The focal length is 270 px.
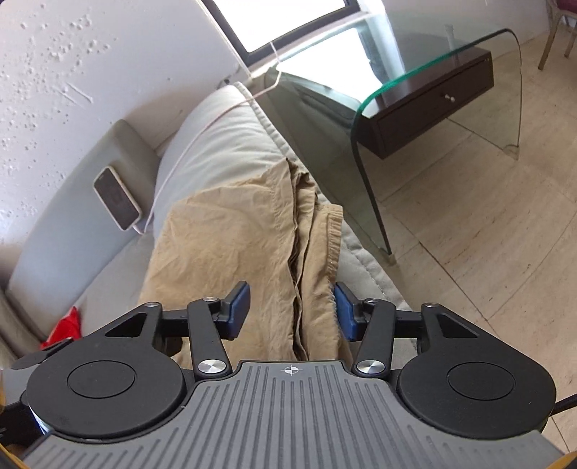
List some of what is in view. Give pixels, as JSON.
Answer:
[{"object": "garment", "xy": [231, 238]}]

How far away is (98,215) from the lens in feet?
1.929

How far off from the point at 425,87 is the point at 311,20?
608 mm

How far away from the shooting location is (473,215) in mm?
620

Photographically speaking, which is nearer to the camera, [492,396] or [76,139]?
[492,396]

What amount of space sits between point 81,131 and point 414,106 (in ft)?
2.865

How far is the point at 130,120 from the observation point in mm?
626

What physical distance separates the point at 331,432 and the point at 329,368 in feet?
0.062

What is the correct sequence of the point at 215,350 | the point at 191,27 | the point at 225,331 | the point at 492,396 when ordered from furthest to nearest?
the point at 191,27
the point at 225,331
the point at 215,350
the point at 492,396

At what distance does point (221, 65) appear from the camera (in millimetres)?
643

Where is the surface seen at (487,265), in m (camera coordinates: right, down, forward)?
(0.466, 0.084, 0.534)

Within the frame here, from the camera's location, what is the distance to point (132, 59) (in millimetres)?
526

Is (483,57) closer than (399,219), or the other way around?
(483,57)

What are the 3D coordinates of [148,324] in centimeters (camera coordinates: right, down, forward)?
(-4.5, 2.9, 6.9)

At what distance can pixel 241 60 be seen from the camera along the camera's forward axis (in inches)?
26.51

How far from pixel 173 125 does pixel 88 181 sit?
29.8 centimetres

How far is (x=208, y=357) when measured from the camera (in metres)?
0.060

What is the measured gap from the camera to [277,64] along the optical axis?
0.731m
